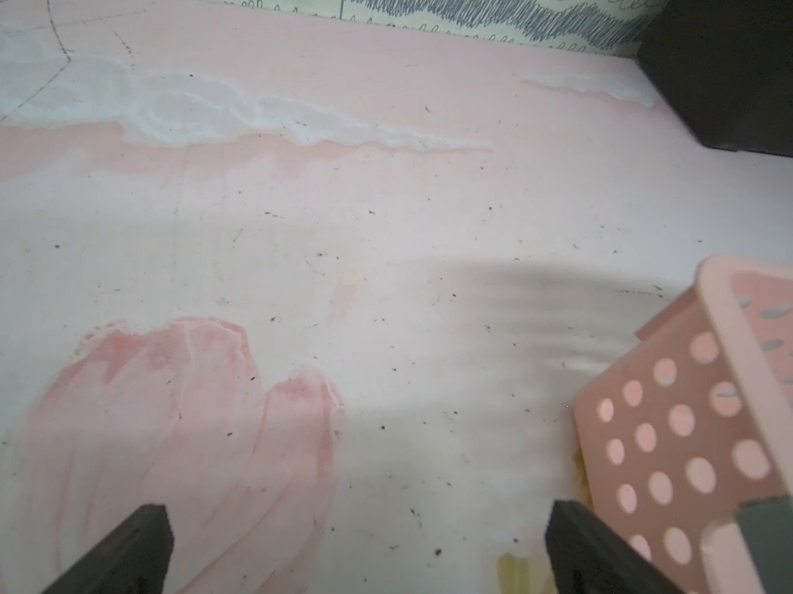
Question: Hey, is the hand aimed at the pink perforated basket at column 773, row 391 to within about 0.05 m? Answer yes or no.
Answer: no

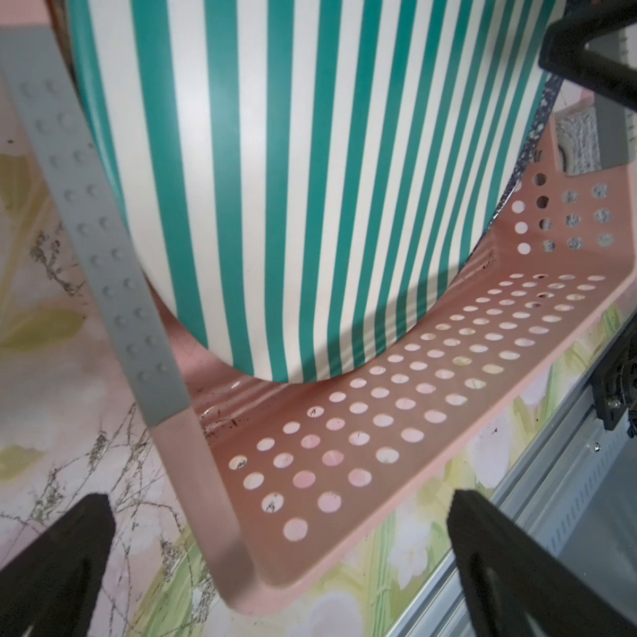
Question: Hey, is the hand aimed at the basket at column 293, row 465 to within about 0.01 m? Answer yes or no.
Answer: no

